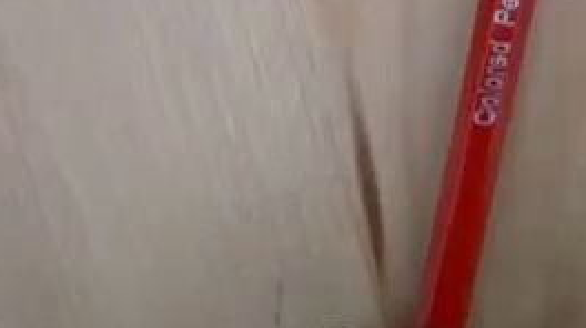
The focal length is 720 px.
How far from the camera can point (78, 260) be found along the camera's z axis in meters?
0.10

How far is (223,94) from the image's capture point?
9.7 cm

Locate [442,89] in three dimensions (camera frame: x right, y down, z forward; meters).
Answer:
(0.019, -0.009, 0.090)

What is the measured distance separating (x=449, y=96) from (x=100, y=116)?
0.151ft

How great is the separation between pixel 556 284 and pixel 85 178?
64mm

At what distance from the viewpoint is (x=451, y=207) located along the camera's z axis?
0.293ft

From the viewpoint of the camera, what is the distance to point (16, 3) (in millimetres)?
102

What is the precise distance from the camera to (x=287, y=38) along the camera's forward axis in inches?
3.71

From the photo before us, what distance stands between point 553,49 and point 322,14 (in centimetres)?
2.9

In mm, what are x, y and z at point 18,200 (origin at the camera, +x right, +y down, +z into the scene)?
(-37, 5, 104)

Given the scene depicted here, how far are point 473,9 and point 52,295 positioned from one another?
2.73 inches

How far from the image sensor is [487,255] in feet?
0.29

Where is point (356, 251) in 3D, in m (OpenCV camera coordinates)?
(0.008, 0.012, 0.094)

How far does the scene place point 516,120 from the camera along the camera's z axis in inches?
3.48

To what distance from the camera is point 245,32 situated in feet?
0.31

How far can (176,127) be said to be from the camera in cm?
9.8

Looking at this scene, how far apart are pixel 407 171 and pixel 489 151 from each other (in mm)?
11

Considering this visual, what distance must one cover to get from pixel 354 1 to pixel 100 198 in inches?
1.69
